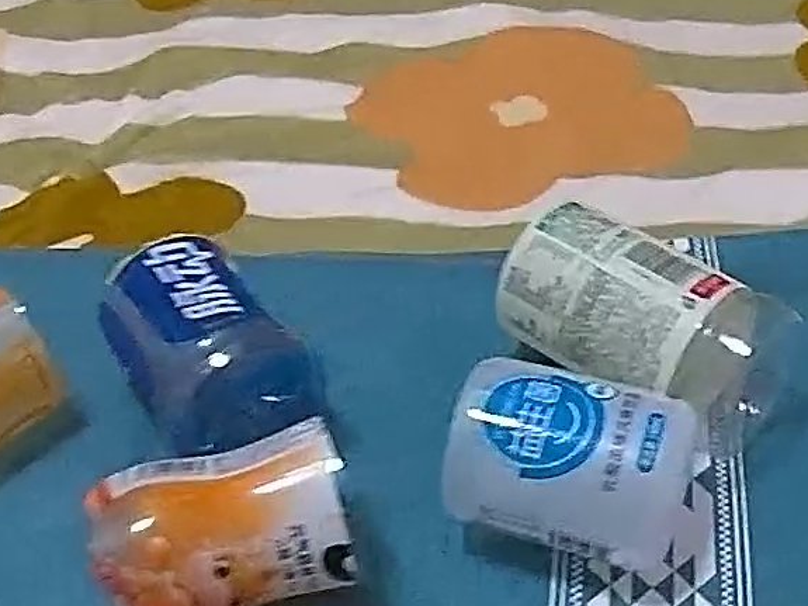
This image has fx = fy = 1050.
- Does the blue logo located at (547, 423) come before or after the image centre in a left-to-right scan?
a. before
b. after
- b
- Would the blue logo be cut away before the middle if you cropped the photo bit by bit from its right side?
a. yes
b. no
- a
